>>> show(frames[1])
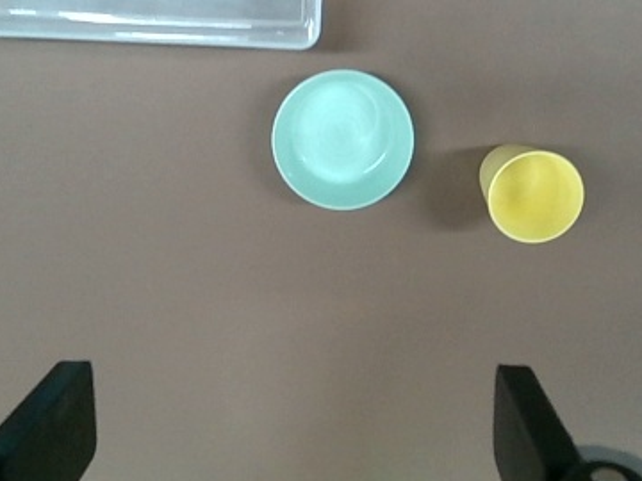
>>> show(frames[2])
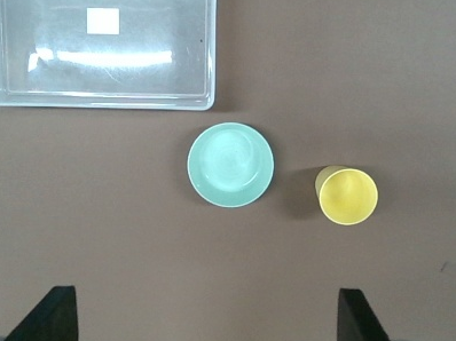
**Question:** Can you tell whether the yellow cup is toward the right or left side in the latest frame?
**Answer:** right

